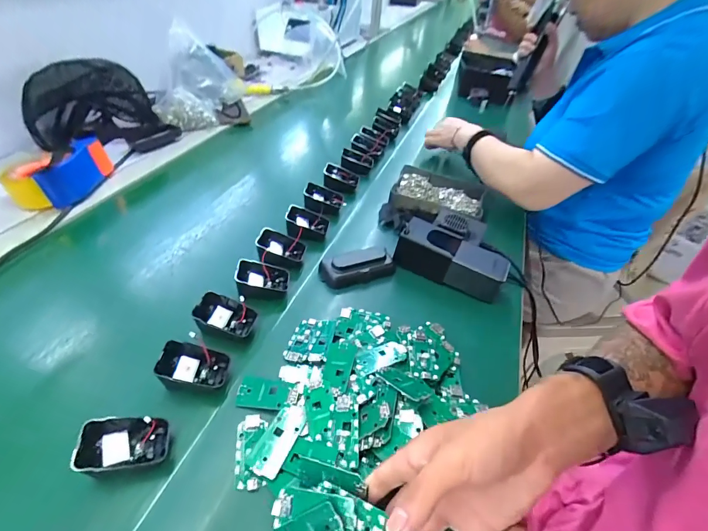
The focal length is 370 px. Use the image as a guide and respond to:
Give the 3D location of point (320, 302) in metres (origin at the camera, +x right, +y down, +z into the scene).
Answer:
(-0.054, 0.060, 0.599)

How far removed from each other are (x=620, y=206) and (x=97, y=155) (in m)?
0.934

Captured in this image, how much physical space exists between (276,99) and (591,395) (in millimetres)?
1113

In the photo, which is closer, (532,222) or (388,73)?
(532,222)

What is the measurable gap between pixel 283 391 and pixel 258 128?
3.428 ft

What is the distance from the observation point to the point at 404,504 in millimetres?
230

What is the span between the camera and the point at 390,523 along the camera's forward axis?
0.229 metres

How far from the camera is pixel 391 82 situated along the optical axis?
1.987 metres

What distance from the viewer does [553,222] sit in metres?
0.680

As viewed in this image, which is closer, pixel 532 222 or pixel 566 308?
pixel 532 222

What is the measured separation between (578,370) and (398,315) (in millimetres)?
271

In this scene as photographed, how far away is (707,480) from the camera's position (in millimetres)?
221

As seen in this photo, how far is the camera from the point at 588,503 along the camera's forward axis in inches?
15.17

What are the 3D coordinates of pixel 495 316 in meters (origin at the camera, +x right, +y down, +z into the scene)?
(0.210, 0.076, 0.545)

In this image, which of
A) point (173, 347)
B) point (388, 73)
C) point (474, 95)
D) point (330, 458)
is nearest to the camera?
point (330, 458)

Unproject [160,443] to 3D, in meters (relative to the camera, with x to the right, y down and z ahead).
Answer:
(-0.183, 0.168, 0.348)

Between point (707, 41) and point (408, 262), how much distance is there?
0.533m

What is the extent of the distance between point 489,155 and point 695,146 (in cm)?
32.5

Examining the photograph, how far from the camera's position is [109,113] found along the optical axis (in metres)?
0.839

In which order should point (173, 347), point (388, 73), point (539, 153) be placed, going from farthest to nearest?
point (388, 73)
point (539, 153)
point (173, 347)

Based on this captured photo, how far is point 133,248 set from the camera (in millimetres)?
708

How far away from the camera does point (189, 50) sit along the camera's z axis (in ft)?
2.630

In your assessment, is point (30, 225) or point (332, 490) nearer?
point (332, 490)
